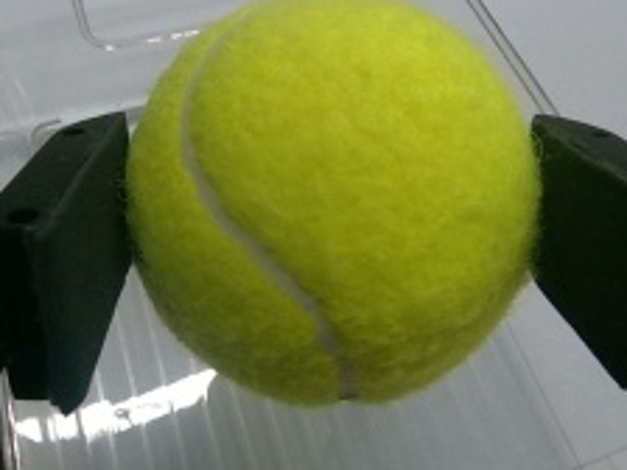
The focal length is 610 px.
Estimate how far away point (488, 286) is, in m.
0.092
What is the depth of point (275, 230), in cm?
8.5
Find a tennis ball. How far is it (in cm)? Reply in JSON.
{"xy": [331, 194], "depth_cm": 8.4}
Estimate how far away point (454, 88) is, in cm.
9.1
